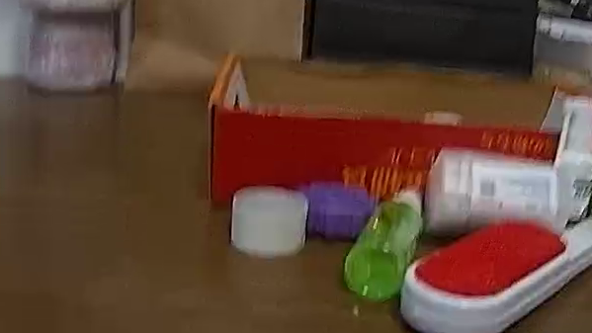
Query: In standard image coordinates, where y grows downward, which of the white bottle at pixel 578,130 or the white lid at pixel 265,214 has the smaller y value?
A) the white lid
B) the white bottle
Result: B)
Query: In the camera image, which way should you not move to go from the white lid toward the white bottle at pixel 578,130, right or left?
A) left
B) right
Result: A)
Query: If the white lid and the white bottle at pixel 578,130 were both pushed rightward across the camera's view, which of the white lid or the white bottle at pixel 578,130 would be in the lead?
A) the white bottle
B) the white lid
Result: A)
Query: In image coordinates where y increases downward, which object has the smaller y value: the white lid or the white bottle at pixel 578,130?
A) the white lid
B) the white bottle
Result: B)
